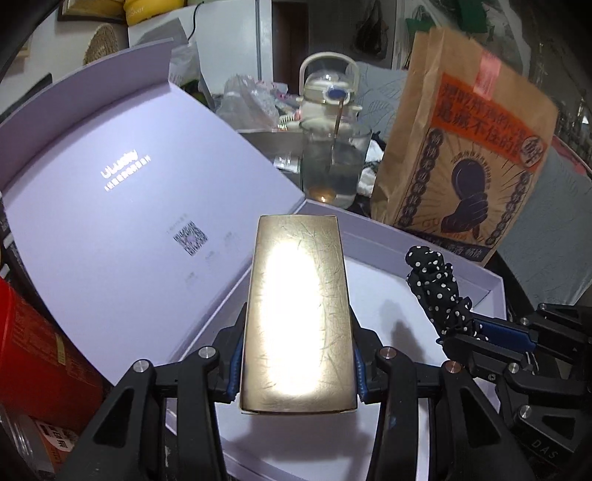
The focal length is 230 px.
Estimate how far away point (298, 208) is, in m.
0.21
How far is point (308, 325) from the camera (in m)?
0.09
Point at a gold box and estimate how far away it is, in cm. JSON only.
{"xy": [299, 368], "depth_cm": 7.7}
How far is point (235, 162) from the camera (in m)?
0.18
